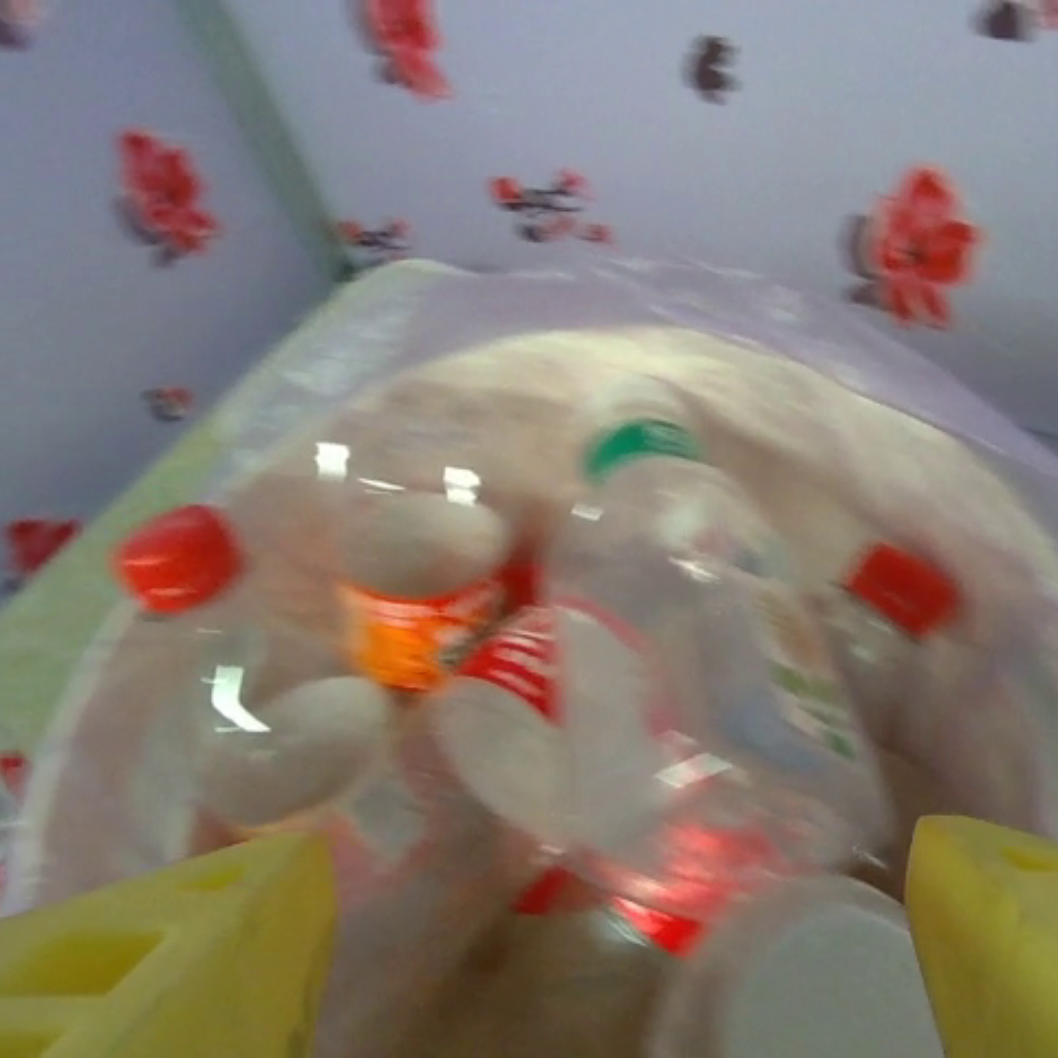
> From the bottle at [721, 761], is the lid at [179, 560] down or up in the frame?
up
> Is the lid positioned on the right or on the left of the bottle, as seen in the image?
left
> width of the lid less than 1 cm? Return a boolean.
False
